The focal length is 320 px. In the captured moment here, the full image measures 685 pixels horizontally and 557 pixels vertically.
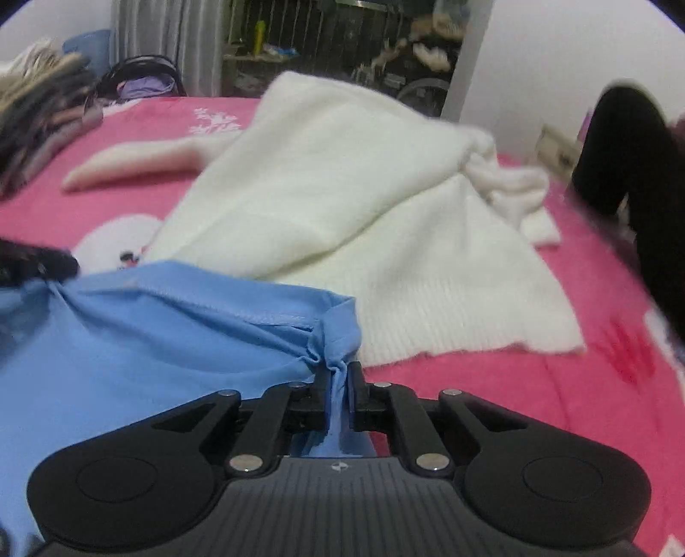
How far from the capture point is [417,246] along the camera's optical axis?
8.61 inches

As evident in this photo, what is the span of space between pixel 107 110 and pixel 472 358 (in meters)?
0.69

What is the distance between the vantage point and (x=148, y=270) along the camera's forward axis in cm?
15.1

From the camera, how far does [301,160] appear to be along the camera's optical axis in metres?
0.24

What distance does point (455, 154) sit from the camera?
262 mm

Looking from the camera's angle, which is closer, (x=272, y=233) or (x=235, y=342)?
(x=235, y=342)

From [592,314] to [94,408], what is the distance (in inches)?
15.88

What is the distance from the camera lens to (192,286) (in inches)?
5.89

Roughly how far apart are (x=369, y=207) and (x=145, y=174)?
9.48 inches

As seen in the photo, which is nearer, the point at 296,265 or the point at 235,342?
the point at 235,342

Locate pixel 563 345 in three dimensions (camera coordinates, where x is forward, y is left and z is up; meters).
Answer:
(0.207, -0.180, -0.046)

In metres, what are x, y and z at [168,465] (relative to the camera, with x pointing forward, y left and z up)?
(0.049, 0.033, -0.035)

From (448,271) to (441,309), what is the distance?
0.125 ft

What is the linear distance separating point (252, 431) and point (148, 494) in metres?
0.03

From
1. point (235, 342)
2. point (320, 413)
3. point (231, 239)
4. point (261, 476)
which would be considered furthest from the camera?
point (231, 239)

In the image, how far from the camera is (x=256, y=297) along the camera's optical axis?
0.15 meters

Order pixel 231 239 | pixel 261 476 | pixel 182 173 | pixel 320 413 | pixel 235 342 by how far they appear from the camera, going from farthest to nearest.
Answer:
pixel 182 173, pixel 231 239, pixel 235 342, pixel 320 413, pixel 261 476

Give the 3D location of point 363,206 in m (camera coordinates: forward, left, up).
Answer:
(0.218, -0.018, 0.057)

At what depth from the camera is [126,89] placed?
2.348ft

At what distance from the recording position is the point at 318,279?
0.19 meters

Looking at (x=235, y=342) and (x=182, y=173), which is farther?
(x=182, y=173)

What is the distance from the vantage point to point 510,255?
0.26m

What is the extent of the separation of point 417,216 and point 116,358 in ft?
0.70
